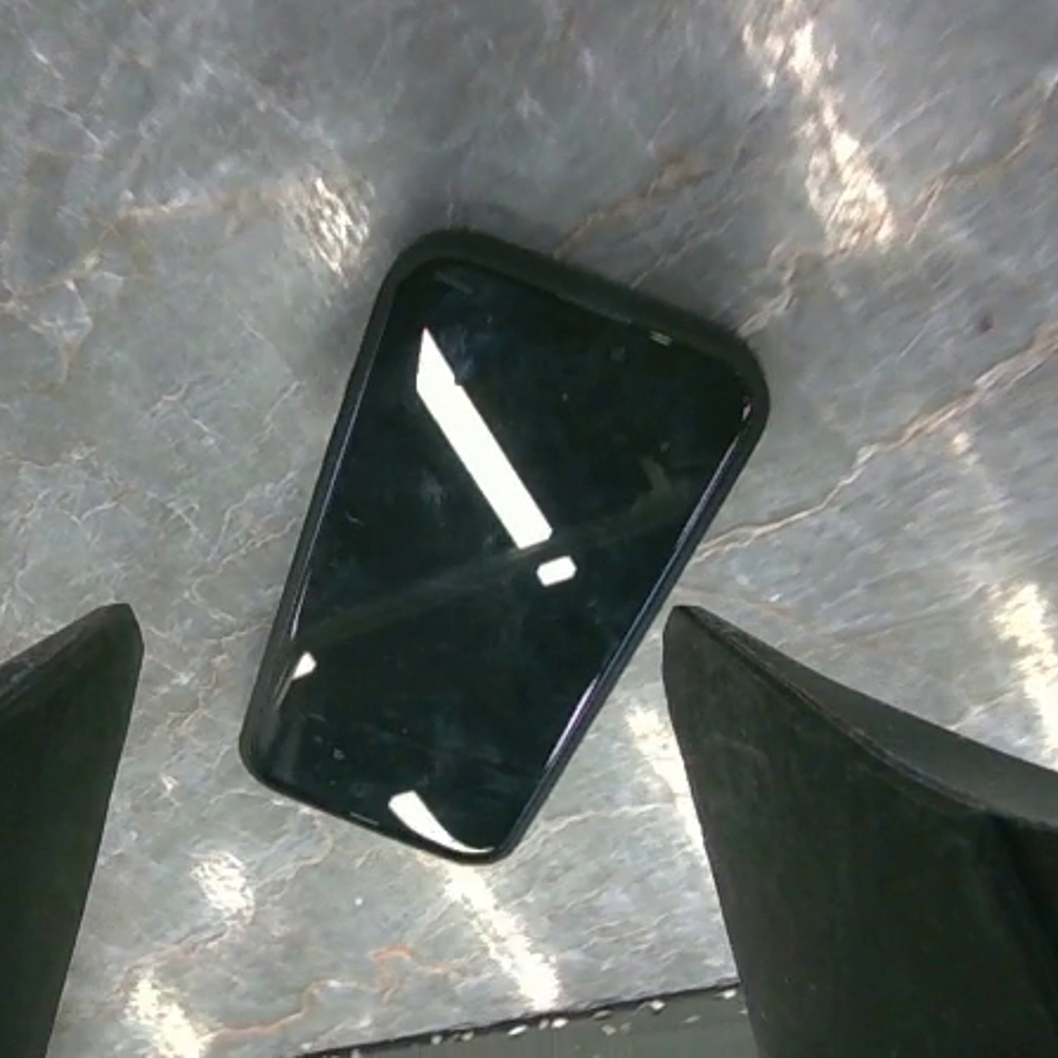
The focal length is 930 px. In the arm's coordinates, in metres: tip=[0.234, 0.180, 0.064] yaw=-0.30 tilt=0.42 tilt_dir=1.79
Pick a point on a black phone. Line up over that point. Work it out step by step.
Black phone: at (545, 431)
Spot straight below the gripper: (451, 487)
Gap right in the picture ≈ 0.018 m
Gap up in the picture ≈ 0.014 m
Picture right, in the arm's axes = (cos(yaw), sin(yaw)) = (cos(-0.30), sin(-0.30)) = (0.955, -0.296)
Picture up, in the arm's axes = (-sin(yaw), cos(yaw)) = (0.296, 0.955)
Move = gap right * picture right + gap up * picture up = 0.018 * (0.955, -0.296) + 0.014 * (0.296, 0.955) = (0.021, 0.008) m
Goal = tip + move = (0.234, 0.180) + (0.021, 0.008) = (0.255, 0.188) m
Length of the move = sqrt(0.021^2 + 0.008^2) = 0.022 m
Lined up before moving (within 0.02 m)? 0.022 >= 0.02, so no
